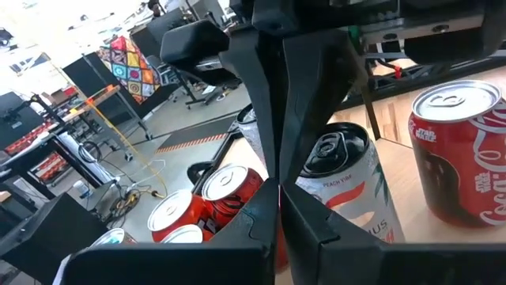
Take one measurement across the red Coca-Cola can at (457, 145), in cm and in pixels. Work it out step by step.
True size ≈ 12.8 cm
Edges: (457, 81), (457, 225)
Apparent size = 225 - 81 = 144 px
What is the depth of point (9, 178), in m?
2.495
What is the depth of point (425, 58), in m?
0.138
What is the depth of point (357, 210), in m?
0.155
